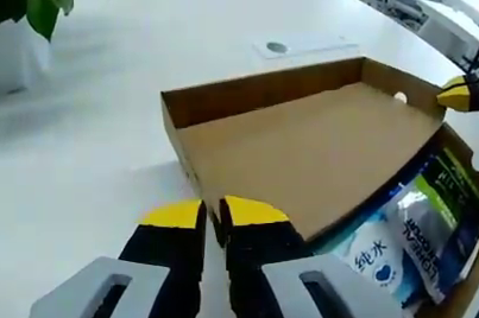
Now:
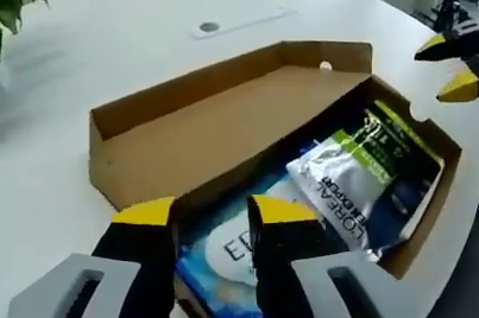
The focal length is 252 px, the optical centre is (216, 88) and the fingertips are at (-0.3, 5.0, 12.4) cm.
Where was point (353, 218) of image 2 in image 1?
[429, 259]
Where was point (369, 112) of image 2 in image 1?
[439, 158]
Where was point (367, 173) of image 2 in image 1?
[440, 217]
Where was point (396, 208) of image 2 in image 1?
[459, 251]
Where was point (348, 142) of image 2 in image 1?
[426, 187]
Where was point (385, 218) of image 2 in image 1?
[451, 260]
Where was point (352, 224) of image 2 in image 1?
[428, 265]
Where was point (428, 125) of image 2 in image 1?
out of view
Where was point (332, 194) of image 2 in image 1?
[414, 236]
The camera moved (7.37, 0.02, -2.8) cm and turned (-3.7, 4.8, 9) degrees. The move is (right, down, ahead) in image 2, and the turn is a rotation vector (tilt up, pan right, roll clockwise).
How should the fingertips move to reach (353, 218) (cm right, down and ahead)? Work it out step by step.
Same point in image 1: (429, 259)
Lens distortion: too large to triangulate
Depth by eye ≈ 16.1 cm
Right of the camera ≈ 11.0 cm
Down from the camera ≈ 10.5 cm
From the fingertips = (right, down, depth) - fingertips = (11.0, 10.5, 16.1) - (-0.3, 5.0, 12.4) = (11.3, 5.5, 3.7) cm
Between the fingers? no
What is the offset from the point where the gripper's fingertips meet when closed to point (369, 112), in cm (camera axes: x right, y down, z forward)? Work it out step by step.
Same point in image 1: (439, 158)
Lens distortion: too large to triangulate
Depth by eye ≈ 24.7 cm
Right of the camera ≈ 17.3 cm
Down from the camera ≈ 2.7 cm
From the fingertips = (right, down, depth) - fingertips = (17.3, 2.7, 24.7) - (-0.3, 5.0, 12.4) = (17.6, -2.3, 12.3) cm
Between the fingers? no
